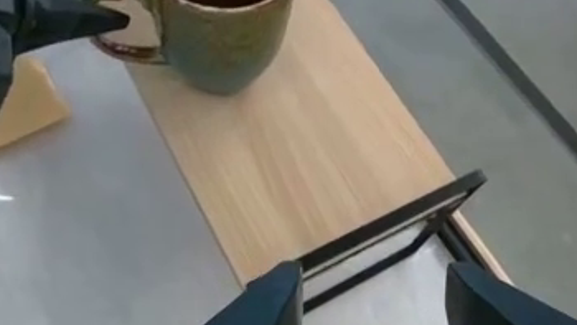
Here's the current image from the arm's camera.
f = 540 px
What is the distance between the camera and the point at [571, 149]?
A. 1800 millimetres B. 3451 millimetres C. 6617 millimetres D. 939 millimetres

A

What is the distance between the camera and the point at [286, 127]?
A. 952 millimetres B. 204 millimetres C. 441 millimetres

C

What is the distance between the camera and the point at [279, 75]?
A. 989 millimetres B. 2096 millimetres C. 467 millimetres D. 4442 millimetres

C

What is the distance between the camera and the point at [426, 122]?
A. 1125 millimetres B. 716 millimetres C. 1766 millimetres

C

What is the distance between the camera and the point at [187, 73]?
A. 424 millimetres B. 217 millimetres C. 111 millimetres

A

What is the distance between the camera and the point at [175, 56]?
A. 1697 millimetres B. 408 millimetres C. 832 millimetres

B

